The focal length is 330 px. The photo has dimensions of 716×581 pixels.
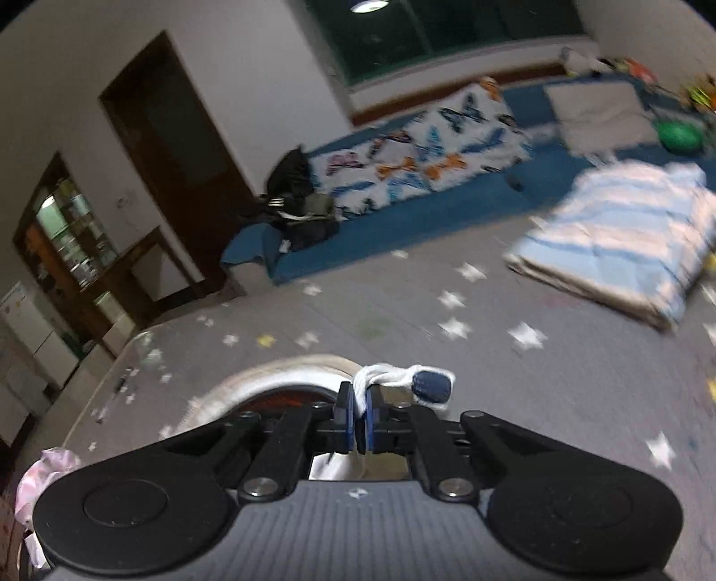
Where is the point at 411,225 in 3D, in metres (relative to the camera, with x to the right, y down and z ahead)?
(0.227, -0.351, 1.343)

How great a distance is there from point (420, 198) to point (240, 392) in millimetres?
1395

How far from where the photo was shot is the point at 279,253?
5.239 feet

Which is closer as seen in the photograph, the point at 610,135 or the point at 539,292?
the point at 539,292

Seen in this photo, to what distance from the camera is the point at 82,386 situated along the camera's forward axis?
275.2 centimetres

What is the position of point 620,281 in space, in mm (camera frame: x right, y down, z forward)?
(237, -26, 230)

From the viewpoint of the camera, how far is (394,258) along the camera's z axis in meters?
0.48

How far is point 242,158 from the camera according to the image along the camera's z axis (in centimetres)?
201.5

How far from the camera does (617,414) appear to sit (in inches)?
7.05

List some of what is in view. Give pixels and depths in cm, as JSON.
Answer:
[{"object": "folded striped cloth", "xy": [627, 242], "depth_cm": 23.5}]

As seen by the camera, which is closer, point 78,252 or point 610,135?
point 610,135

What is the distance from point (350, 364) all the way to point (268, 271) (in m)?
1.23

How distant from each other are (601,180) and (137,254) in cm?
289.5

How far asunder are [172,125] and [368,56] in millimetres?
1605

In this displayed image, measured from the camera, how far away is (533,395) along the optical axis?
0.23m

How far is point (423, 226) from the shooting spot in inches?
50.79

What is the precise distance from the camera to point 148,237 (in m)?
2.37

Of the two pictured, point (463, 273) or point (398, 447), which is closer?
point (398, 447)
